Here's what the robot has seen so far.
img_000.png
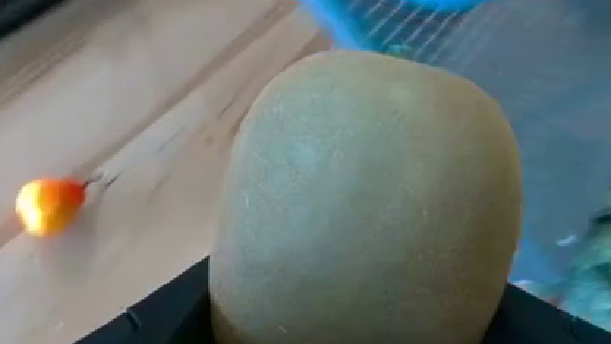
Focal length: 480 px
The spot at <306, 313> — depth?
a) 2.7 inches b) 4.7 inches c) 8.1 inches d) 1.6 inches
a
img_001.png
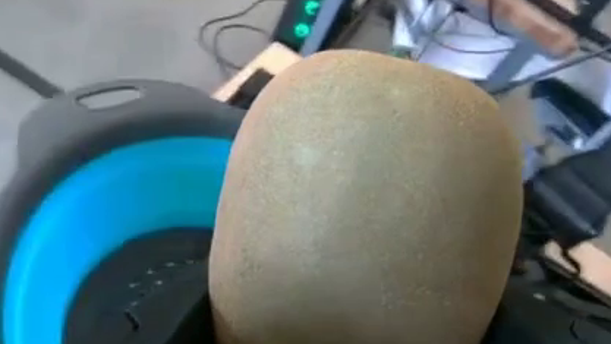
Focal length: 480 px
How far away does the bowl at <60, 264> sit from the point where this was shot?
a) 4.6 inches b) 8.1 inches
b
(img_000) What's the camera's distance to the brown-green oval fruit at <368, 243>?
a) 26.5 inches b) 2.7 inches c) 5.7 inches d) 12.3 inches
b
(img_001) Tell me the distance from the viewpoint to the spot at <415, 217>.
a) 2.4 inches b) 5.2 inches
a
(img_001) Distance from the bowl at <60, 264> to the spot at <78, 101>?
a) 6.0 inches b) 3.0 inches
b
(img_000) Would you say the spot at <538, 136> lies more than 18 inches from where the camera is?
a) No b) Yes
a
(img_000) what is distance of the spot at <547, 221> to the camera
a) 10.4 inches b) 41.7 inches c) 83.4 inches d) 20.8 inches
a
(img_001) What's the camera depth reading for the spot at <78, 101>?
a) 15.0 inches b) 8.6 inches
b
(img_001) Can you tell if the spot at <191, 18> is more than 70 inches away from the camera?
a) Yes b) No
a
